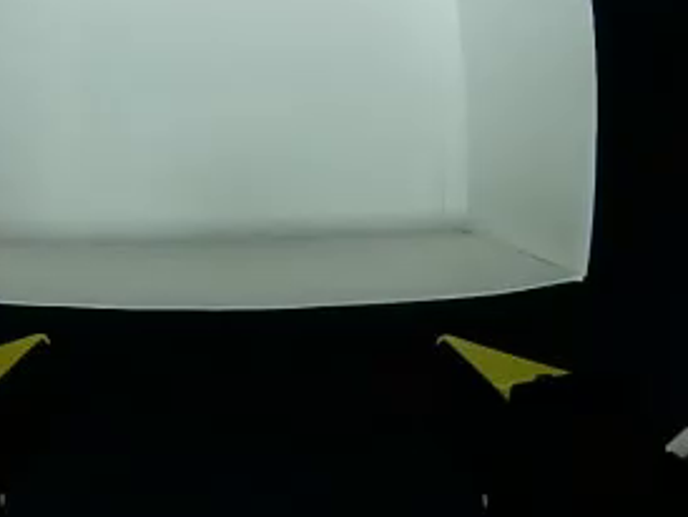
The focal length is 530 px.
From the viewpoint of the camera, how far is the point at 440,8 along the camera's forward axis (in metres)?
0.338

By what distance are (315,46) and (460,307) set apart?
0.699 ft

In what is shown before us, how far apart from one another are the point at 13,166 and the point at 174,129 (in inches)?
4.65

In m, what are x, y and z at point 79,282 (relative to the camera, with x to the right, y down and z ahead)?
(-0.125, 0.016, 0.233)

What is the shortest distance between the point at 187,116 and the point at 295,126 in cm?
7.1

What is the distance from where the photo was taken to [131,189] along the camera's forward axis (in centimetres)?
32.5

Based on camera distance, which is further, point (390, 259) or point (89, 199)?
point (89, 199)

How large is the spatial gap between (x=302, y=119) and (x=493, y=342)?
222 millimetres

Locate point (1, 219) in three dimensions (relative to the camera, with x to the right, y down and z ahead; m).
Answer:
(-0.234, -0.018, 0.312)

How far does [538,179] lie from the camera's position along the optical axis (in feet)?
0.905

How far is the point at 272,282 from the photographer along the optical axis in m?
0.248

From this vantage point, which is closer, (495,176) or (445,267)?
(445,267)

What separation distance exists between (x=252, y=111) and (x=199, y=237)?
9.0 cm

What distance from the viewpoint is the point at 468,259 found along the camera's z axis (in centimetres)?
28.6

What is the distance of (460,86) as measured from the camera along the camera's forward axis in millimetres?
351

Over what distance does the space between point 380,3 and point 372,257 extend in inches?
6.78

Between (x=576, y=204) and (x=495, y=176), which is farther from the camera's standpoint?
(x=495, y=176)

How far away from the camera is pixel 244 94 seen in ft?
1.069

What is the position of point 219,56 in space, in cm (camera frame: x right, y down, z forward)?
(-7.9, -13.0, 31.8)

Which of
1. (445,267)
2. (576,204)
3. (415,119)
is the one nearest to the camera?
(576,204)

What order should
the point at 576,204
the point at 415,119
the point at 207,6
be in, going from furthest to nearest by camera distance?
the point at 415,119
the point at 207,6
the point at 576,204

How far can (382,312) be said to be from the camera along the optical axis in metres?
0.377

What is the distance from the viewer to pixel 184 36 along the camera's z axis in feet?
1.018
